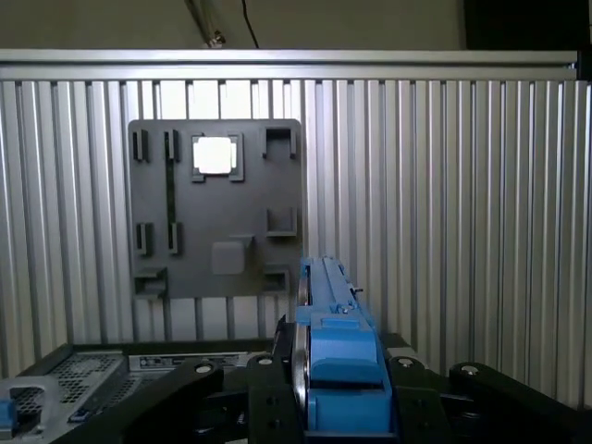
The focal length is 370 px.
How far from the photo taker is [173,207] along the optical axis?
0.439m

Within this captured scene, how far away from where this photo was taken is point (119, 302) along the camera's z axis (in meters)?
0.449

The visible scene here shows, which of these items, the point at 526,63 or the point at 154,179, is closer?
the point at 154,179

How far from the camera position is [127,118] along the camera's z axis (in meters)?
0.440

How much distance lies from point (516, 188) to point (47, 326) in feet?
2.045

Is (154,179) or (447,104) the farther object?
(447,104)

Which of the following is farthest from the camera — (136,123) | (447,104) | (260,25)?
(260,25)

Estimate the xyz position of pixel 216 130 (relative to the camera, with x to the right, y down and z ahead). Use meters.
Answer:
(-0.094, -0.115, 0.436)

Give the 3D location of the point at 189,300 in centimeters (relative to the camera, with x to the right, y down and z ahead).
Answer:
(-13.2, 9.1, 45.6)

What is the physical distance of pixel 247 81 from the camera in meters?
0.448

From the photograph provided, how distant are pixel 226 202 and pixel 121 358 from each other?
22.1cm

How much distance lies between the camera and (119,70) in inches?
17.15

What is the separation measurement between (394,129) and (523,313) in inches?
11.93

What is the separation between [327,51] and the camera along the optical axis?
1.488 ft

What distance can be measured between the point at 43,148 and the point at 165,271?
20.8 cm

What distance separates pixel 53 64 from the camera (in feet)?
1.420

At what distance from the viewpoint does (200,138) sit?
16.80 inches

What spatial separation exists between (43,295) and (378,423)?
0.479 meters

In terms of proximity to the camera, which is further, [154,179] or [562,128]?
[562,128]

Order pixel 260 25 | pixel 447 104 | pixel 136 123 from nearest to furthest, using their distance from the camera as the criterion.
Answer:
pixel 136 123 → pixel 447 104 → pixel 260 25

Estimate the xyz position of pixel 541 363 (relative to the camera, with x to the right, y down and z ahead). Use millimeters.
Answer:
(339, 188, 498)

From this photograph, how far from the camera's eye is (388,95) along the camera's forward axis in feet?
1.521

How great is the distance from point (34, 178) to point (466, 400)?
1.653 feet
